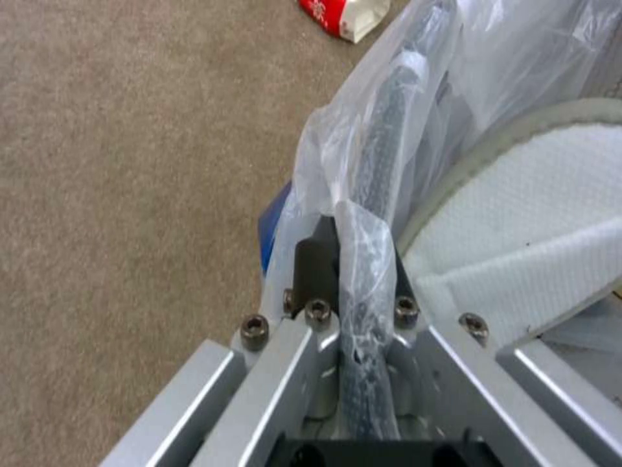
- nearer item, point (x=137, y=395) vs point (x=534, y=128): Point (x=534, y=128).
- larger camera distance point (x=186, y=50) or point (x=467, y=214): Point (x=186, y=50).
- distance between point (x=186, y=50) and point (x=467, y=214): 41.8 centimetres.
